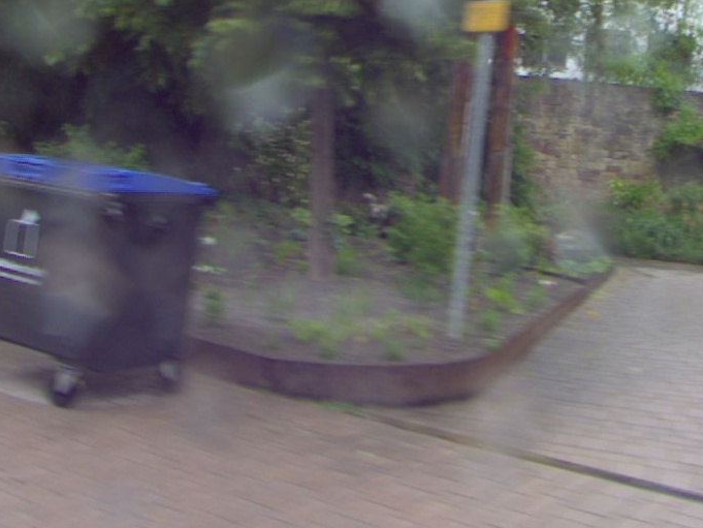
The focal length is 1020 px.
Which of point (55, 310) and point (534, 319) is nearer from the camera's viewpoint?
point (55, 310)

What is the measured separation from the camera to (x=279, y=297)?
8313 millimetres

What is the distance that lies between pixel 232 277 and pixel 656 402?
373 cm

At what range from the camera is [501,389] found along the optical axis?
7.31 meters

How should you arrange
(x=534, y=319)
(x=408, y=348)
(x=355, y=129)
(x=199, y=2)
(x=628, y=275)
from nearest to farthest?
1. (x=408, y=348)
2. (x=199, y=2)
3. (x=534, y=319)
4. (x=628, y=275)
5. (x=355, y=129)

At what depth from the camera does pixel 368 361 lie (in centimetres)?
663

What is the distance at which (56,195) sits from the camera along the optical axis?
221 inches

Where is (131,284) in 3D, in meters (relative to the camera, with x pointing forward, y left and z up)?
(5.62, 1.22, -0.11)

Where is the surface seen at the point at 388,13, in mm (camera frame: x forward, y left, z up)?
(7366, -265, 1756)

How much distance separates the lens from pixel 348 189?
1971 cm

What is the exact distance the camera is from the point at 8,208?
19.1 feet

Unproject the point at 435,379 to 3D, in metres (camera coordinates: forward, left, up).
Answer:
(6.55, -0.53, -0.71)

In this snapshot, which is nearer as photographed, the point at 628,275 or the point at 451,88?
the point at 451,88

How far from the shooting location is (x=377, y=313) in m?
8.16

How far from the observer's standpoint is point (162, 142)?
64.2 ft

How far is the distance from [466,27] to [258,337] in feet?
11.8

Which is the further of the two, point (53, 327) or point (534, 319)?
point (534, 319)

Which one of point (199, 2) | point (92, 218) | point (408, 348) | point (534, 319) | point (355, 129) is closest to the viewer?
point (92, 218)

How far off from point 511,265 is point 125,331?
20.9 feet

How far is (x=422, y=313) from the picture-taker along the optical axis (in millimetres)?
8376

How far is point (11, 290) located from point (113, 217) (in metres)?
0.83

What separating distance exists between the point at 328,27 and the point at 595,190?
23565mm

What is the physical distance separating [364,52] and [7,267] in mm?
3114
